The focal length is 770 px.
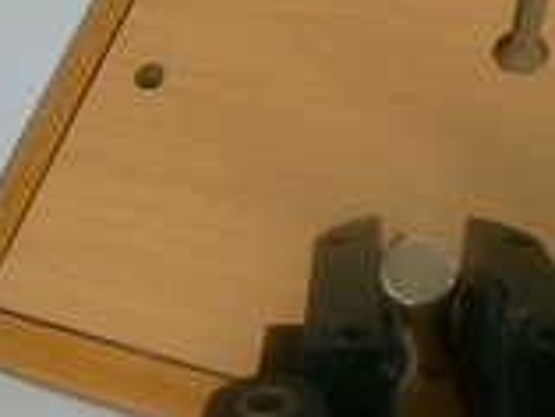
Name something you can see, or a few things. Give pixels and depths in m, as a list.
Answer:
- small grey cylindrical peg [415, 266]: 0.093 m

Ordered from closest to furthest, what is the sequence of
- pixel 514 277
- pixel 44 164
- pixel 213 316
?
pixel 514 277 → pixel 213 316 → pixel 44 164

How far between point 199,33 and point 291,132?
32mm

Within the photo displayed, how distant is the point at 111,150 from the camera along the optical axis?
0.15m

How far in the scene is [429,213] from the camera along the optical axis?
0.433 feet

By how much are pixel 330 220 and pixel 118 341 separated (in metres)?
0.04

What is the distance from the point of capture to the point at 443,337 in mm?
95

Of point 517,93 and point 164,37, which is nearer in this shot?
point 517,93

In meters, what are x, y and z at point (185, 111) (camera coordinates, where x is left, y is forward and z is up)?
(0.017, 0.153, 0.019)

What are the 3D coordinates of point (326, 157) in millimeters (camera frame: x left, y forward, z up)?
(-9, 142, 9)

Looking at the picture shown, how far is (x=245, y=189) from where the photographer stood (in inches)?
5.62

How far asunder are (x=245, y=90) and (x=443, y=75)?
3.8cm

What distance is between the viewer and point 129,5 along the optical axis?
169mm

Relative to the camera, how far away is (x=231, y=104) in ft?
0.50

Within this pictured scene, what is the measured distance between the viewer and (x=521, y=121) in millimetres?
137

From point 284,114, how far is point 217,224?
0.03m

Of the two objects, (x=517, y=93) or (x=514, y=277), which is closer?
(x=514, y=277)

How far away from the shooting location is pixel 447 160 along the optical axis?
0.14 metres
